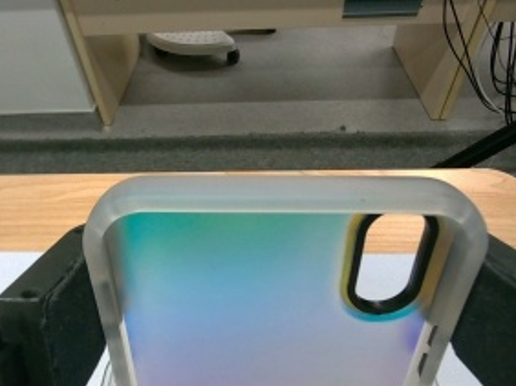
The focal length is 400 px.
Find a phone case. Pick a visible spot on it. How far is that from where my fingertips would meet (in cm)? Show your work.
Where the fingertips would meet: pixel (268, 238), depth ≈ 11.2 cm
Phone case: pixel (255, 352), depth ≈ 8.1 cm
Forward = object depth - fingertip depth = 8.1 - 11.2 = -3.1 cm
Right of the fingertips ≈ -0.5 cm
Down from the fingertips ≈ 2.1 cm
Straight-line distance = √(forward² + right² + down²) = √((-3.1)² + (-0.5)² + 2.1²) = 3.8 cm
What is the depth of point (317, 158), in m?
1.288
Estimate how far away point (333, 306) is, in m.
0.076
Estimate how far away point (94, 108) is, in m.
1.384
